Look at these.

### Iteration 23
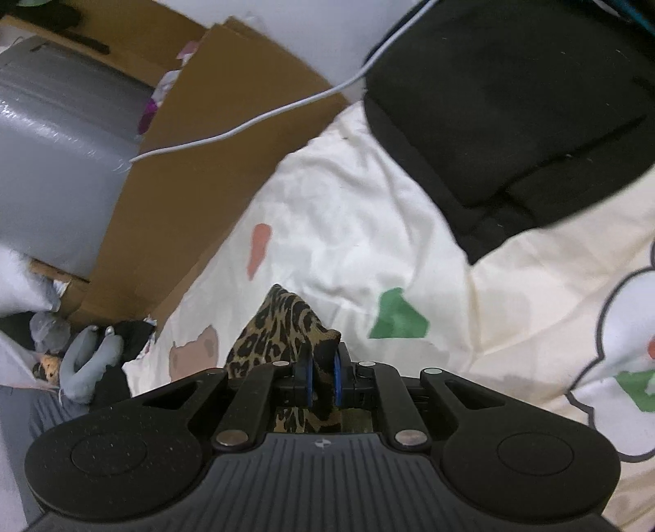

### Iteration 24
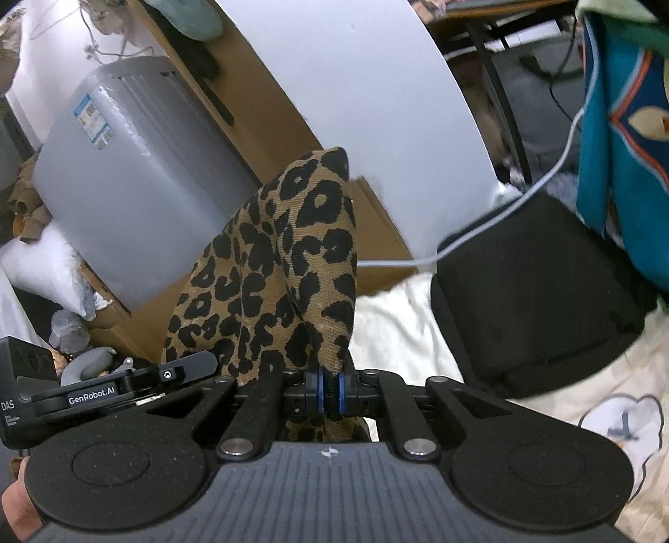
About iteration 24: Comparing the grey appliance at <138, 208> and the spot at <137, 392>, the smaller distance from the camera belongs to the spot at <137, 392>.
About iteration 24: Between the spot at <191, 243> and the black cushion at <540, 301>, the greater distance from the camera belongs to the spot at <191, 243>.
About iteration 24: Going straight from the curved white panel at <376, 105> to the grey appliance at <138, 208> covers 23.1 inches.
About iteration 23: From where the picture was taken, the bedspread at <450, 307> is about 7.3 inches away.
